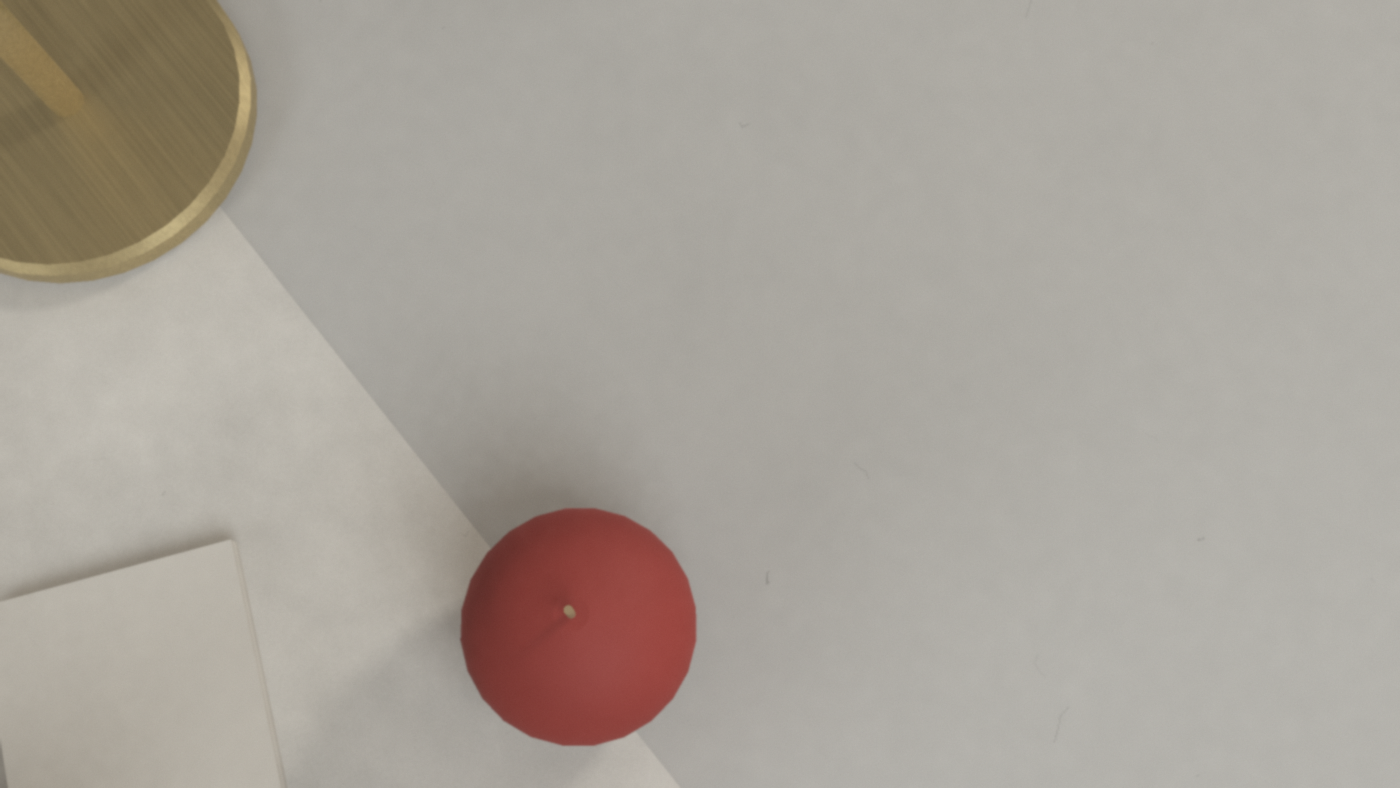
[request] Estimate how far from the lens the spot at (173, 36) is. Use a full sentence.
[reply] The spot at (173, 36) lies at roughly 52.5 cm from the camera.
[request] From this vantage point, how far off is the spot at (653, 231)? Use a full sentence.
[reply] Along the camera's viewing axis, the spot at (653, 231) is 52.3 cm out.
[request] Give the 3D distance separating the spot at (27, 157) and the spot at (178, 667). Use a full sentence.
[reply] The vector from the spot at (27, 157) to the spot at (178, 667) has a length of 18.7 cm.
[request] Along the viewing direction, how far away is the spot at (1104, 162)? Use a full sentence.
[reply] The depth at the spot at (1104, 162) is 53.0 cm.
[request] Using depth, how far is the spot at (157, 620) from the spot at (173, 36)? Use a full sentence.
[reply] Taking depth into account, the spot at (157, 620) and the spot at (173, 36) are 20.6 cm apart.
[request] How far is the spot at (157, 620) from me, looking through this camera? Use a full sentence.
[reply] Along the camera's viewing axis, the spot at (157, 620) is 47.8 cm out.
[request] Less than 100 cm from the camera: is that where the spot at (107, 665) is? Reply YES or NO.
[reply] YES
